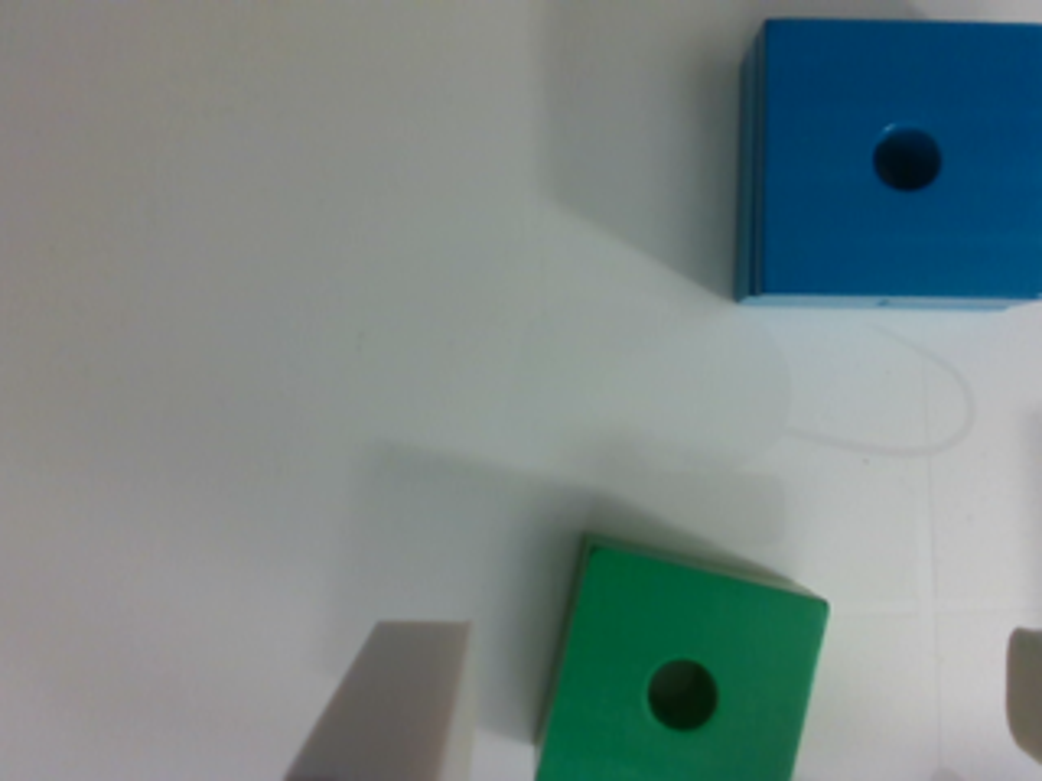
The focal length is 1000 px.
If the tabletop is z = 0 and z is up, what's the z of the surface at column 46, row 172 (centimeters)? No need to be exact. 0 cm
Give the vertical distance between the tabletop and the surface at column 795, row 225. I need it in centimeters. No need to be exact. 3 cm
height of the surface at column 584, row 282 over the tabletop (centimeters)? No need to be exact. 0 cm
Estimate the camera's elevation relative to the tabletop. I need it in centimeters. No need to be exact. 27 cm
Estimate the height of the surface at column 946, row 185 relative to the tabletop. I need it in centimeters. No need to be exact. 3 cm
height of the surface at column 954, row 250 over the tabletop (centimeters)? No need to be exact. 3 cm
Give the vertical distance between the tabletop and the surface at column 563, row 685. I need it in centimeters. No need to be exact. 3 cm
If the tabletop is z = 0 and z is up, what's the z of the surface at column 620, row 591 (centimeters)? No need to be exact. 3 cm
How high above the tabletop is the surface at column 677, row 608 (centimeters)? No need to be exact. 3 cm
